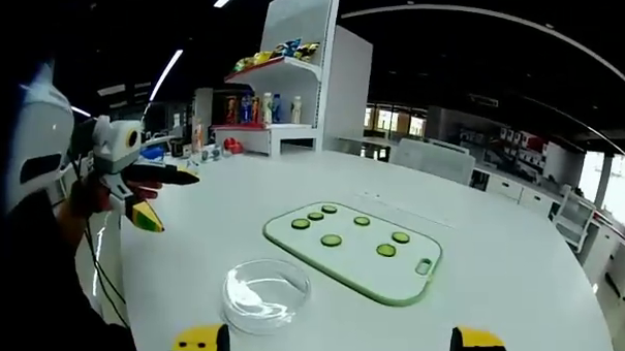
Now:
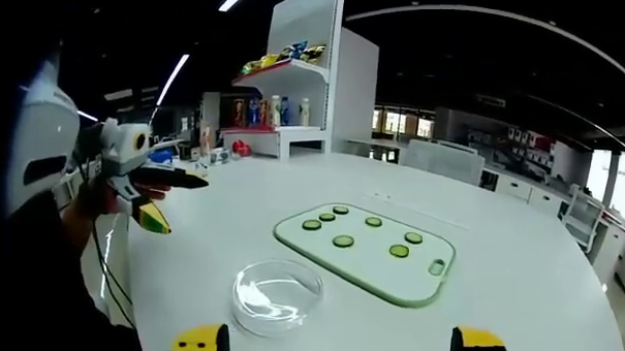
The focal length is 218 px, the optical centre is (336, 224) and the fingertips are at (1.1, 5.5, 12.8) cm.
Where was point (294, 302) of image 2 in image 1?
[283, 300]
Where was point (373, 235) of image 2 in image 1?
[361, 235]
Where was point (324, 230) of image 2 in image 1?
[313, 229]
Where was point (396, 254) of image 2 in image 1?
[383, 253]
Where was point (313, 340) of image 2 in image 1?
[305, 338]
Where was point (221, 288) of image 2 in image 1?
[213, 287]
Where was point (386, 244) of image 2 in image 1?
[374, 243]
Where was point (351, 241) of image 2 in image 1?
[339, 240]
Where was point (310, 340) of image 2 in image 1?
[301, 338]
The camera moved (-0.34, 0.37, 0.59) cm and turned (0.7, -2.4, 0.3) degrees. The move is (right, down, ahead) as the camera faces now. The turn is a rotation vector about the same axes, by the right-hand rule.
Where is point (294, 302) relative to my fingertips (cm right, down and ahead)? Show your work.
Match in image 1: (283, 300)
Lens distortion: small
Without the rotation = (283, 300) rotated by (-0.7, 2.4, -0.3) degrees = (293, 303)
Disparity in x = 293 − 294 = -1 px, too small to triangulate
Depth by eye ≈ 23.4 cm
Right of the camera ≈ -4.8 cm
Down from the camera ≈ 8.8 cm
Offset = (right, down, depth) − fingertips = (-4.8, 8.8, 23.4) − (1.1, 5.5, 12.8) = (-5.9, 3.3, 10.6) cm
Between the fingers? no
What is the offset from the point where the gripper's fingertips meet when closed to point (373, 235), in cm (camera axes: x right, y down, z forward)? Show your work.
Match in image 1: (361, 235)
Lens distortion: small
Without the rotation = (361, 235) rotated by (-0.7, 2.4, -0.3) degrees = (370, 238)
Disparity in x = 370 − 373 = -3 px, too small to triangulate
Depth by eye ≈ 37.4 cm
Right of the camera = (x − centre x) × depth / focal length = (373 − 336) × 37.4 / 218 = 6.3 cm
Down from the camera = (y − centre y) × depth / focal length = (235 − 224) × 37.4 / 218 = 1.9 cm
Offset = (right, down, depth) − fingertips = (6.3, 1.9, 37.4) − (1.1, 5.5, 12.8) = (5.2, -3.6, 24.6) cm
Between the fingers? no
